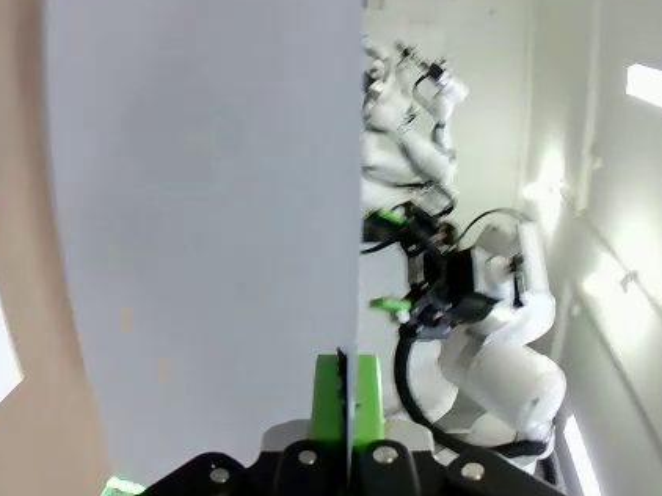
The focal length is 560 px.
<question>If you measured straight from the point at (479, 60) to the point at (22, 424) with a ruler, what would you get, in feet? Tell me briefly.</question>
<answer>Straight-line distance, the point at (479, 60) to the point at (22, 424): 16.9ft.</answer>
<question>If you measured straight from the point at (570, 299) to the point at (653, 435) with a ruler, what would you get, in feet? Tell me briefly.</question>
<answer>Straight-line distance, the point at (570, 299) to the point at (653, 435): 5.3ft.</answer>
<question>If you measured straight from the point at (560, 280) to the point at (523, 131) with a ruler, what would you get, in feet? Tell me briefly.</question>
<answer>Straight-line distance, the point at (560, 280) to the point at (523, 131): 4.9ft.</answer>
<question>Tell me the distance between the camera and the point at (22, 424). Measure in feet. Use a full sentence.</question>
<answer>In camera coordinates, the point at (22, 424) has a depth of 1.3ft.</answer>
